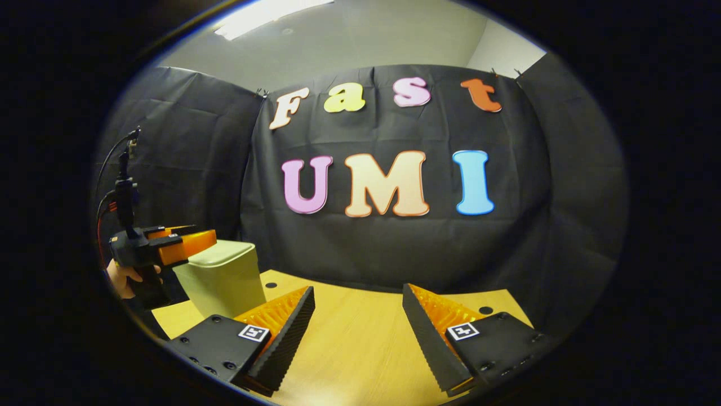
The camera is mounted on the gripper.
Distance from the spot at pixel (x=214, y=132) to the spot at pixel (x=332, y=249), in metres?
1.124 m
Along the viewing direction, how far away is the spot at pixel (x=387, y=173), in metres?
0.745 m
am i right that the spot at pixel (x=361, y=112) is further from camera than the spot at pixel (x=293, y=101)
Nope
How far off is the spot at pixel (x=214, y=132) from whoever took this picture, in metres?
0.791 m
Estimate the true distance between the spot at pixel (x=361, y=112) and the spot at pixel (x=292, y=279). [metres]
1.007 m
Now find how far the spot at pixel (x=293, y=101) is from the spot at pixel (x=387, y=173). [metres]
0.880 m
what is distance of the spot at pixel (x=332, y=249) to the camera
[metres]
0.850 m
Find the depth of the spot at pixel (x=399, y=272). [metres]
0.760 m
